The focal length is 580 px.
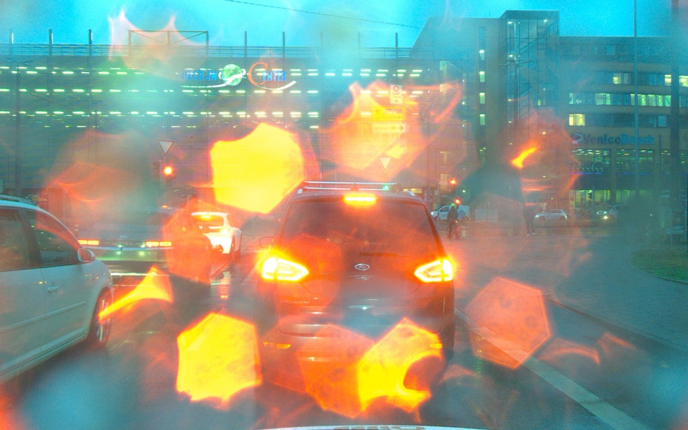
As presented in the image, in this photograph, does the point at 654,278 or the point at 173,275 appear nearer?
the point at 173,275

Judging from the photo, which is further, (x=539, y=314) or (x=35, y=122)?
(x=35, y=122)

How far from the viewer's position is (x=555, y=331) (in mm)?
7706

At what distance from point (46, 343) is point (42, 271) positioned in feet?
1.98

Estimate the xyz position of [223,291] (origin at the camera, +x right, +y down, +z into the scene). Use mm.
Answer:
(-3841, 2304, 17575)

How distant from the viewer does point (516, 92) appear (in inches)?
1775

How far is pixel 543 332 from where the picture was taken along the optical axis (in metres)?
7.66

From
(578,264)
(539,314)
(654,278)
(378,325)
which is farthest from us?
(578,264)

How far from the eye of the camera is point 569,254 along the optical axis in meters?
16.7

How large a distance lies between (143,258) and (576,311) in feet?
23.0

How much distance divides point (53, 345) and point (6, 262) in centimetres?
105

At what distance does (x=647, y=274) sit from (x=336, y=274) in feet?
32.1

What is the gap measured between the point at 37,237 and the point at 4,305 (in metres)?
0.81

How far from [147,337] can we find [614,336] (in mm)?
7079

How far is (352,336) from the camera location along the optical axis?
4.58 meters

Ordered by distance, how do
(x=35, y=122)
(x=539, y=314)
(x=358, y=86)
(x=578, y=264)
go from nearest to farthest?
1. (x=539, y=314)
2. (x=578, y=264)
3. (x=358, y=86)
4. (x=35, y=122)

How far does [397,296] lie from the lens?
4678 mm

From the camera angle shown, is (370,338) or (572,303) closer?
(370,338)

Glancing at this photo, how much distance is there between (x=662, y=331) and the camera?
7276 millimetres

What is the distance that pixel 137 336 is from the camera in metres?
9.61

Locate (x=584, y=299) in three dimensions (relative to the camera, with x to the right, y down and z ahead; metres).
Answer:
(3.92, 1.41, 9.66)

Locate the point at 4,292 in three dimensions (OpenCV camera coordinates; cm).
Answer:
(-259, 58, 433)

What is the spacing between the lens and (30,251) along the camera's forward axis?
4.90 meters
